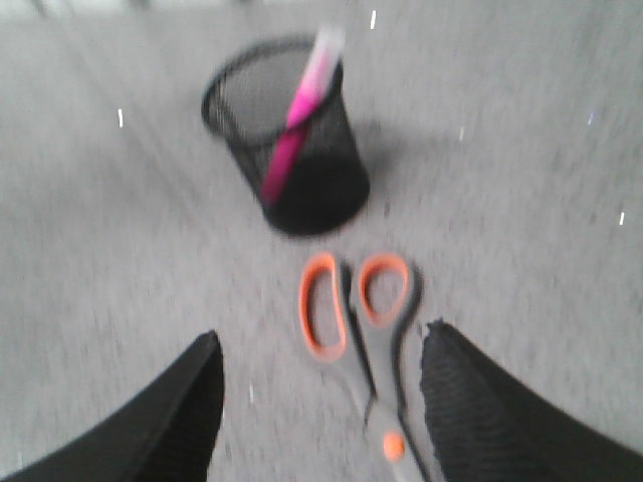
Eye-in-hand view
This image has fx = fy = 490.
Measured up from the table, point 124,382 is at 0 millimeters.
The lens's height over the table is 261 millimeters.
